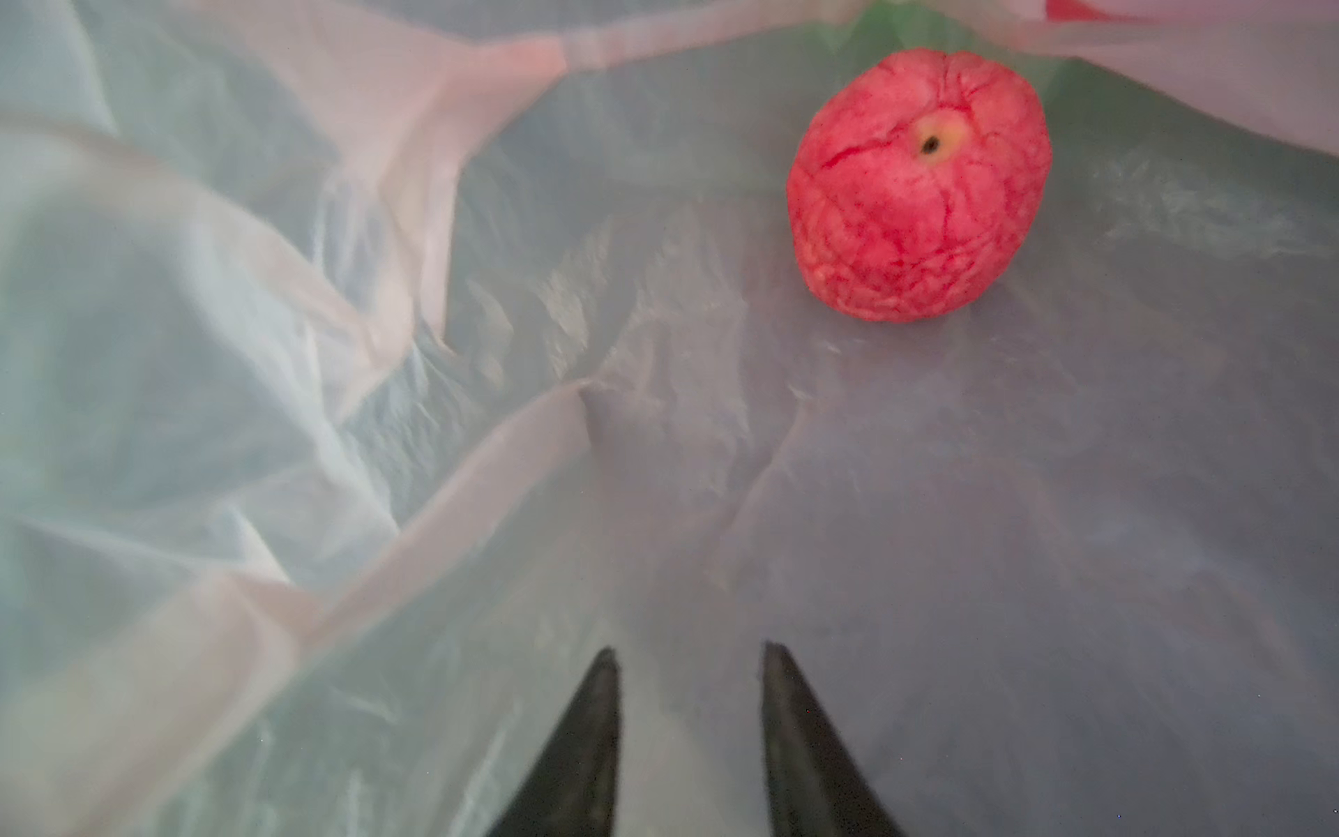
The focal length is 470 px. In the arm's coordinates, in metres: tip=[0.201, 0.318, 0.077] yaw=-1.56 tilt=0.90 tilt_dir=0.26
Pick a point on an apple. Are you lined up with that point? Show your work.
Apple: pixel (919, 185)
Where the gripper would land if it went straight down: (728, 663)
Offset right in the picture ≈ 0.068 m
Offset up in the picture ≈ 0.116 m
Picture right, in the arm's axes = (cos(yaw), sin(yaw)) = (cos(-1.56), sin(-1.56)) = (0.011, -1.000)
Picture up, in the arm's axes = (-sin(yaw), cos(yaw)) = (1.000, 0.011)
Move = offset right × picture right + offset up × picture up = 0.068 × (0.011, -1.000) + 0.116 × (1.000, 0.011) = (0.117, -0.067) m
Goal = tip + move = (0.201, 0.318) + (0.117, -0.067) = (0.318, 0.251) m
Length of the move = √(0.117² + (-0.067)²) = 0.135 m
Lined up (within 0.02 m)? 0.135 ≥ 0.02, so no
